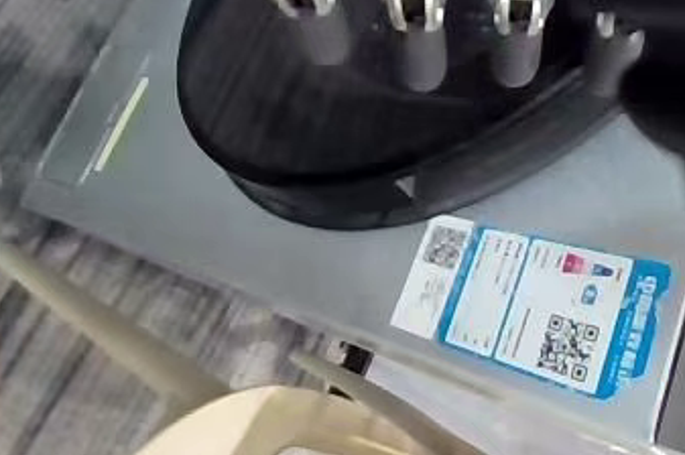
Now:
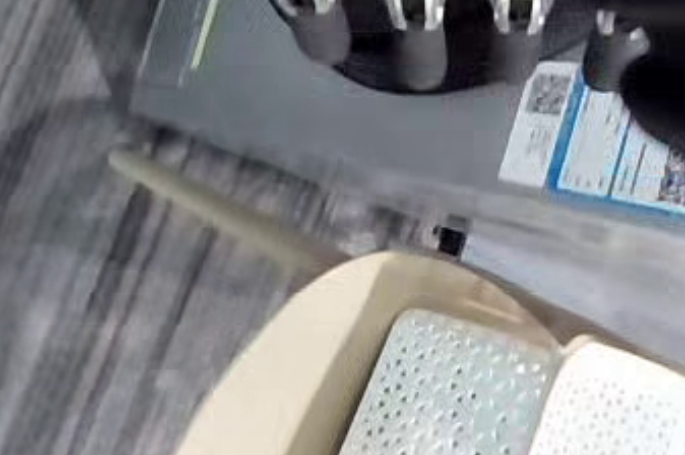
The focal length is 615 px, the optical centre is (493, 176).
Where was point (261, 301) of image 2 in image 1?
[136, 415]
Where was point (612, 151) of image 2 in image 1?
[499, 312]
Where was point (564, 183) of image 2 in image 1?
[452, 338]
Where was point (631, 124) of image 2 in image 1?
[517, 287]
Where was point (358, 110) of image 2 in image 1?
[261, 236]
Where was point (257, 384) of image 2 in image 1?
out of view
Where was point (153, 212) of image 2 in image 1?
[28, 312]
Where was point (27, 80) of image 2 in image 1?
out of view
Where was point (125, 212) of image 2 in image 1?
out of view
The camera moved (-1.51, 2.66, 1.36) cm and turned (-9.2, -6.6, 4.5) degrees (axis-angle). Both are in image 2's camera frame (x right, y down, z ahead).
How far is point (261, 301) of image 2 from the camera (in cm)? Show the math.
In image 1: (136, 415)
Lens distortion: small
Without the rotation = (136, 415) rotated by (9.2, 6.6, -4.5) degrees = (253, 319)
Parallax in y = 319 - 301 = 18 px
Pixels from centre = 319 - 176 = 143 px
Depth = (focal length · move down - pixels from centre · move ahead) / parallax = (615 · 2.66 - 143 · 1.36) / 18 = (1635.9 - 194.48) / 18 = 1441.42 / 18 = 80.1 cm
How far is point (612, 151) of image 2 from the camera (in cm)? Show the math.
In image 1: (499, 312)
Lens distortion: small
Without the rotation = (499, 312) rotated by (9.2, 6.6, -4.5) degrees = (576, 208)
Parallax in y = 208 - 151 = 57 px
Pixels from centre = 208 - 176 = 32 px
Depth = (focal length · move down - pixels from centre · move ahead) / parallax = (615 · 2.66 - 32 · 1.36) / 57 = (1635.9 - 43.52) / 57 = 1592.38 / 57 = 27.9 cm
